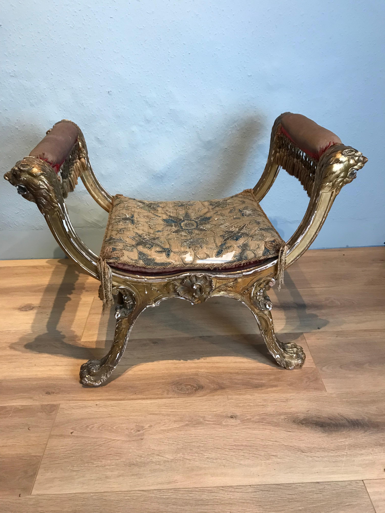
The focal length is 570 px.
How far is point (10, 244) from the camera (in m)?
2.04
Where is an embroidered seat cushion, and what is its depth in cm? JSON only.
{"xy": [188, 235], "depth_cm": 149.3}
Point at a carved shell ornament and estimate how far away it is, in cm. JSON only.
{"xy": [195, 288], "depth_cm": 141.9}
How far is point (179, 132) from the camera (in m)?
1.82
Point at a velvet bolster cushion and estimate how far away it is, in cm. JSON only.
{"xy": [307, 134], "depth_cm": 143.2}
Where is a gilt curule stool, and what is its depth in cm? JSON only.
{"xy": [189, 230], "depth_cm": 152.3}
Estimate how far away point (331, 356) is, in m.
1.61
